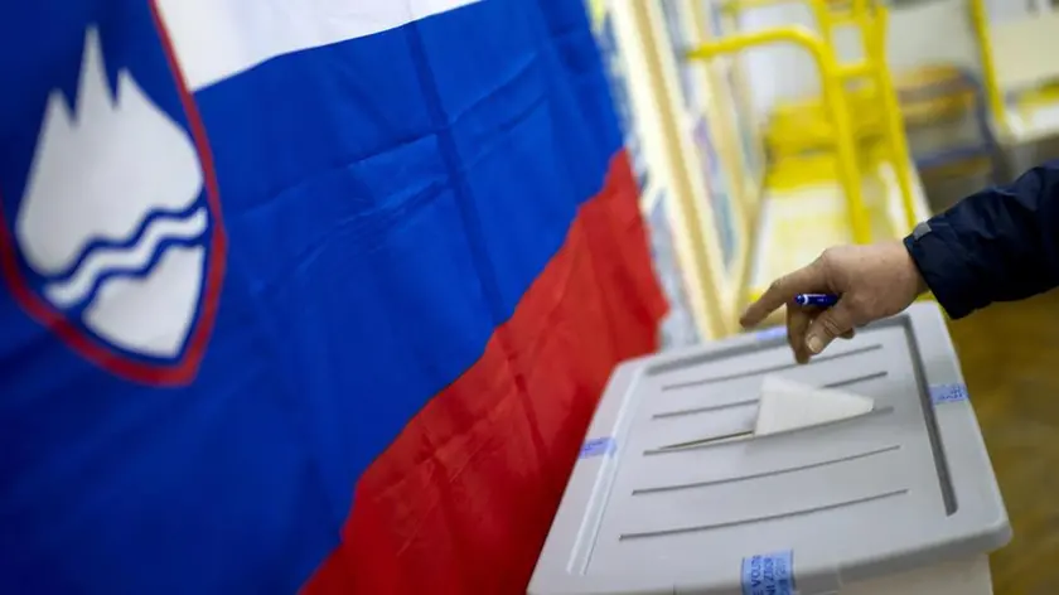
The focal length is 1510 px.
The depth of the ballot box slot at (764,516) is 1.35 metres.
Of the spot at (242,372) and the folded white ballot paper, the more distant from the viewpoint is the folded white ballot paper.
In this image, the depth of the spot at (396,28) is roughly 1.46 metres.
